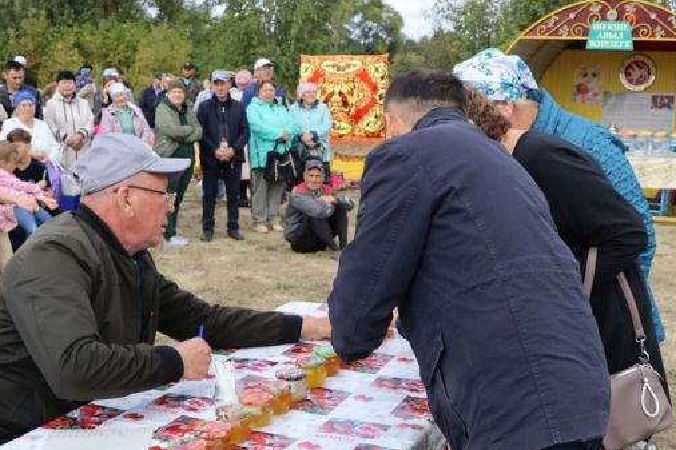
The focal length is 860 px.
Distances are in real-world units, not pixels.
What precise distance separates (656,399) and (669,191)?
34.9 feet

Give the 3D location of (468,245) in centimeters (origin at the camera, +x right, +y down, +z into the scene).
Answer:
(27, 4, 177)

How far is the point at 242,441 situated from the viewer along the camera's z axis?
2112 mm

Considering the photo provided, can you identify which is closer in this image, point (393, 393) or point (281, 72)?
point (393, 393)

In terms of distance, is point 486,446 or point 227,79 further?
point 227,79

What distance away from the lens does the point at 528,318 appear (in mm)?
1728

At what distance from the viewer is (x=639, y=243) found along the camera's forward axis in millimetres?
2449

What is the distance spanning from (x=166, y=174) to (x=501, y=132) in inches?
37.8

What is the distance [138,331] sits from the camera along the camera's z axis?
2.54m

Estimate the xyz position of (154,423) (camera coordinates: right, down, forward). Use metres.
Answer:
(-0.48, 0.52, 2.25)

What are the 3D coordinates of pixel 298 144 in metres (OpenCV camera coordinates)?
(-0.44, -0.90, 9.73)

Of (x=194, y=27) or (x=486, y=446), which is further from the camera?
(x=194, y=27)

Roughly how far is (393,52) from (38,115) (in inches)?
1755

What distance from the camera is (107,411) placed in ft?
7.67

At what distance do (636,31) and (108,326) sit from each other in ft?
33.3

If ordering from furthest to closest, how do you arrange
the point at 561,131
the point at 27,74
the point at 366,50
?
the point at 366,50, the point at 27,74, the point at 561,131

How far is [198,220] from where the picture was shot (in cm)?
1071

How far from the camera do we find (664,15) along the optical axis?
431 inches

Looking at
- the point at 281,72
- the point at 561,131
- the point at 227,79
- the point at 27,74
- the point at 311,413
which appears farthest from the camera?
the point at 281,72

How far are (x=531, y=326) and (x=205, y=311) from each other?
148cm

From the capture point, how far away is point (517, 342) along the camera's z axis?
172 cm

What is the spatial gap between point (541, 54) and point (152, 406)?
11.2 metres

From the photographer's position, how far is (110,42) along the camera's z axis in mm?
28894
